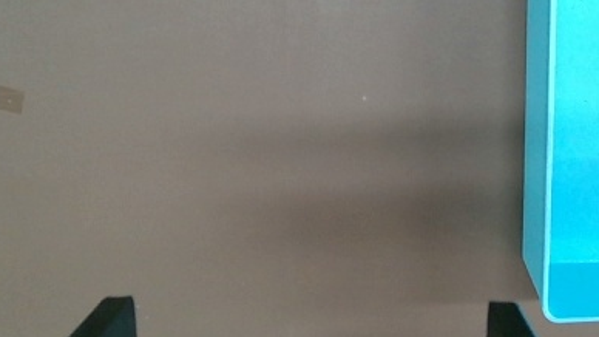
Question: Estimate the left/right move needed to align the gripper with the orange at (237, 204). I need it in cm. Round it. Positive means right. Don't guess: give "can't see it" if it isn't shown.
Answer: can't see it

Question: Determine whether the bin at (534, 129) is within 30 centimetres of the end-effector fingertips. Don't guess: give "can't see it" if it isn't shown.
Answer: No

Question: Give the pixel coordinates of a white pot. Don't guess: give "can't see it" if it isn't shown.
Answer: can't see it

